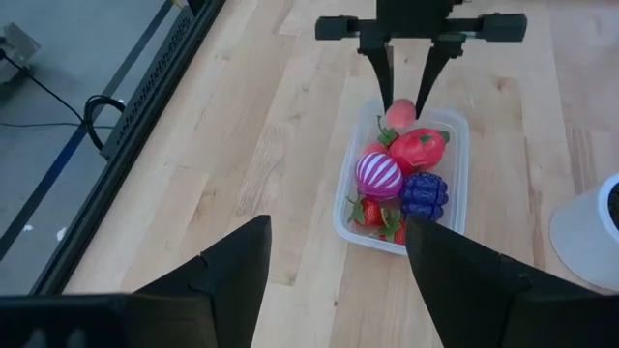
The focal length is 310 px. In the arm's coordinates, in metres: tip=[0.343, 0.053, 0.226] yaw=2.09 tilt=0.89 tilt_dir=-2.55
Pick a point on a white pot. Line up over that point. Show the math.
White pot: at (583, 228)
Spot straight below the gripper: (343, 316)
Gap right in the image: about 0.221 m
Gap up in the image: about 0.064 m
Image right, in the arm's axes = (cos(yaw), sin(yaw)) = (cos(2.09), sin(2.09)) = (-0.496, 0.868)
Image up, in the arm's axes = (-sin(yaw), cos(yaw)) = (-0.868, -0.496)
Move = gap right * image right + gap up * image up = 0.221 * (-0.496, 0.868) + 0.064 * (-0.868, -0.496) = (-0.165, 0.160) m
Target = tip + move = (0.343, 0.053) + (-0.165, 0.160) = (0.178, 0.213) m
Distance to move = sqrt((-0.165)^2 + 0.160^2) = 0.230 m
Lined up before moving (within 0.02 m)? 0.230 >= 0.02, so no
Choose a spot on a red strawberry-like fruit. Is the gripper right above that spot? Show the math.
Red strawberry-like fruit: at (366, 216)
Spot straight below the gripper: (343, 316)
Gap right in the image: about 0.029 m
Gap up in the image: about 0.094 m
Image right, in the arm's axes = (cos(yaw), sin(yaw)) = (cos(2.09), sin(2.09)) = (-0.496, 0.868)
Image up, in the arm's axes = (-sin(yaw), cos(yaw)) = (-0.868, -0.496)
Move = gap right * image right + gap up * image up = 0.029 * (-0.496, 0.868) + 0.094 * (-0.868, -0.496) = (-0.096, -0.021) m
Target = tip + move = (0.343, 0.053) + (-0.096, -0.021) = (0.247, 0.032) m
Distance to move = sqrt((-0.096)^2 + (-0.021)^2) = 0.098 m
Lined up (within 0.02 m)? 0.098 >= 0.02, so no
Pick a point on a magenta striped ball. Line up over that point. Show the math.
Magenta striped ball: at (379, 179)
Spot straight below the gripper: (343, 316)
Gap right in the image: about 0.044 m
Gap up in the image: about 0.125 m
Image right, in the arm's axes = (cos(yaw), sin(yaw)) = (cos(2.09), sin(2.09)) = (-0.496, 0.868)
Image up, in the arm's axes = (-sin(yaw), cos(yaw)) = (-0.868, -0.496)
Move = gap right * image right + gap up * image up = 0.044 * (-0.496, 0.868) + 0.125 * (-0.868, -0.496) = (-0.130, -0.024) m
Target = tip + move = (0.343, 0.053) + (-0.130, -0.024) = (0.213, 0.029) m
Distance to move = sqrt((-0.130)^2 + (-0.024)^2) = 0.132 m
Lined up before moving (within 0.02 m)? 0.132 >= 0.02, so no
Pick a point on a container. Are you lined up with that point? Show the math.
Container: at (439, 119)
Spot straight below the gripper: (343, 316)
Gap right in the image: about 0.120 m
Gap up in the image: about 0.200 m
Image right, in the arm's axes = (cos(yaw), sin(yaw)) = (cos(2.09), sin(2.09)) = (-0.496, 0.868)
Image up, in the arm's axes = (-sin(yaw), cos(yaw)) = (-0.868, -0.496)
Move = gap right * image right + gap up * image up = 0.120 * (-0.496, 0.868) + 0.200 * (-0.868, -0.496) = (-0.233, 0.005) m
Target = tip + move = (0.343, 0.053) + (-0.233, 0.005) = (0.110, 0.058) m
Distance to move = sqrt((-0.233)^2 + 0.005^2) = 0.233 m
Lined up (within 0.02 m)? 0.233 >= 0.02, so no
